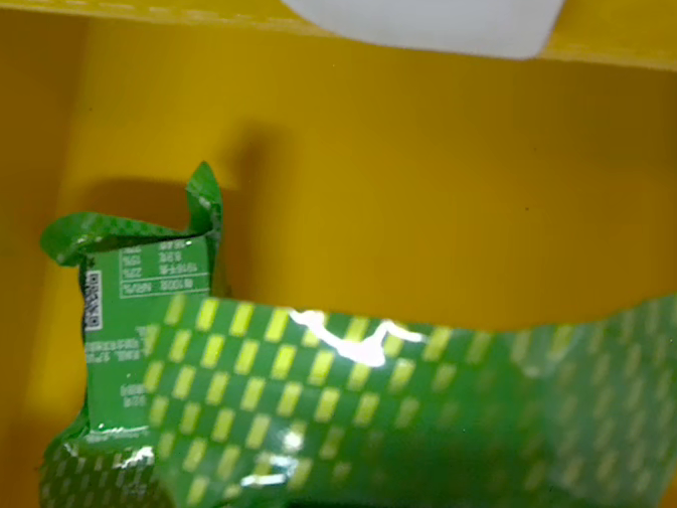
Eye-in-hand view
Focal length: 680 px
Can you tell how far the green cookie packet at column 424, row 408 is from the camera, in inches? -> Approximately 3.0 inches.
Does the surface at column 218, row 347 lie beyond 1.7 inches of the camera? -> yes
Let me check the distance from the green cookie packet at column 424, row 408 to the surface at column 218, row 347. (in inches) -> They're about 0.9 inches apart.
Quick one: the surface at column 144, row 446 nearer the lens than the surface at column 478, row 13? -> no
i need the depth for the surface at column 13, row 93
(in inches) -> It's about 6.4 inches away.
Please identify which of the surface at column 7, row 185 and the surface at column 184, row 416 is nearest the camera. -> Pretty sure it's the surface at column 184, row 416.
